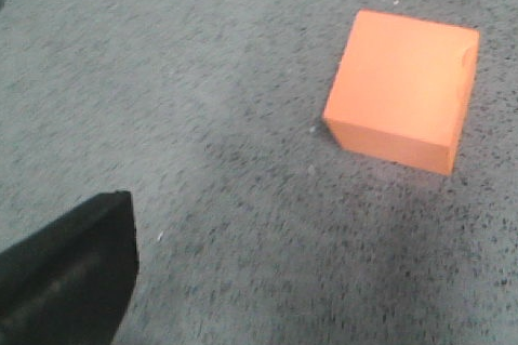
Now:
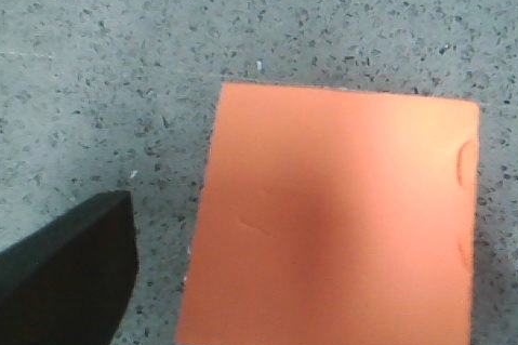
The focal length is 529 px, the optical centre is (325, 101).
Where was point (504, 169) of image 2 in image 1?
[498, 93]
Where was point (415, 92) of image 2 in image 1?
hidden
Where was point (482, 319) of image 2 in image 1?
[472, 167]
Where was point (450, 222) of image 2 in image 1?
[455, 79]
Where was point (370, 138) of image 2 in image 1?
[425, 41]
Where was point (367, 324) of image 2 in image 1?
[410, 115]
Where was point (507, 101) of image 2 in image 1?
[508, 57]
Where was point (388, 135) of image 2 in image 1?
[433, 41]
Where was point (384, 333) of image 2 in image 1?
[417, 119]
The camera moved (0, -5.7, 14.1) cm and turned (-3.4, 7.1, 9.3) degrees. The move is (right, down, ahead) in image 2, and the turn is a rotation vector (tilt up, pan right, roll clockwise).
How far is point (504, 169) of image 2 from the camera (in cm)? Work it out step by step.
In image 1: (498, 93)
Lens distortion: small
Corrected for the turn = (498, 93) rotated by (3.4, -7.1, -9.3) degrees = (423, 40)
Shift in y = 40 − 169 = -129 px
Pixels from centre = 40 − 101 = -61 px
Depth = (focal length × move down − pixels from centre × move ahead) / shift = (529 × (-5.7) − (-61) × 14.1) / (-129) = (-3015.3 − (-860.1)) / (-129) = -2155.2 / (-129) = 16.7 cm
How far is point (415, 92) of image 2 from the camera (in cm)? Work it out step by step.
In image 1: hidden, so can't triangulate
Estimated depth ≈ 18.3 cm
